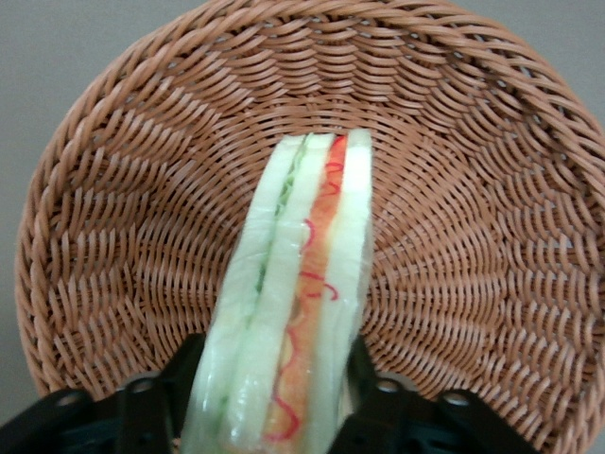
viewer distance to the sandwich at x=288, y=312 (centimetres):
14.0
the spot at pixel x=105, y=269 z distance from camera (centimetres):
20.1
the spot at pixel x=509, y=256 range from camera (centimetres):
20.6
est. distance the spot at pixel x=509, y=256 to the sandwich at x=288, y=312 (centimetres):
14.0
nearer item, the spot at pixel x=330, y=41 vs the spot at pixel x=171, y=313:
spot at pixel x=330, y=41
